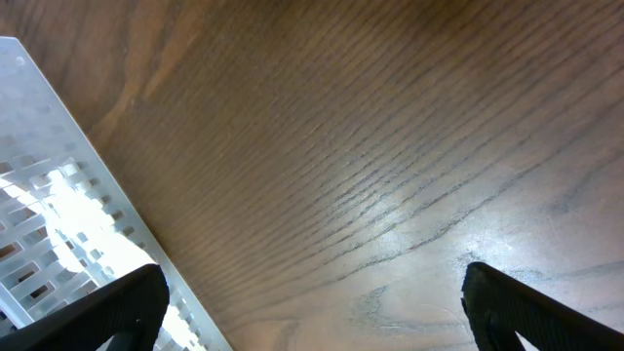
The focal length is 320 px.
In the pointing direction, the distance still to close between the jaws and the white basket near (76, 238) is 9.0 centimeters.
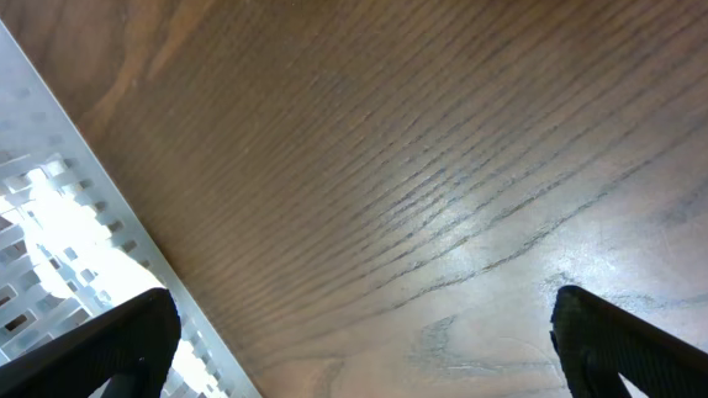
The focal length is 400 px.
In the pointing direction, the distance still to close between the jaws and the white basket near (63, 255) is 8.9 centimeters.
